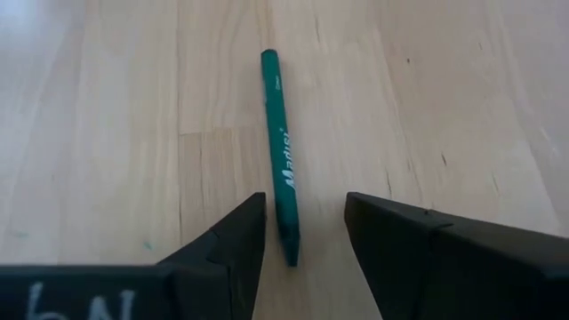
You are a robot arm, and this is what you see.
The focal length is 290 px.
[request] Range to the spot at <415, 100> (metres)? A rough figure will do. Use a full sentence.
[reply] The estimated depth of the spot at <415, 100> from the camera is 0.12 metres.
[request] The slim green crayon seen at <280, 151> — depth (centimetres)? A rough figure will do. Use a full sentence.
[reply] The slim green crayon seen at <280, 151> has a depth from the camera of 11 centimetres.
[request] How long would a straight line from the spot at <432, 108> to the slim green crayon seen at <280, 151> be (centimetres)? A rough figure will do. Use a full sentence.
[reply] The segment joining the spot at <432, 108> and the slim green crayon seen at <280, 151> has a length of 6 centimetres.
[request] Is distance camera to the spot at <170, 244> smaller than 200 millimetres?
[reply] Yes.
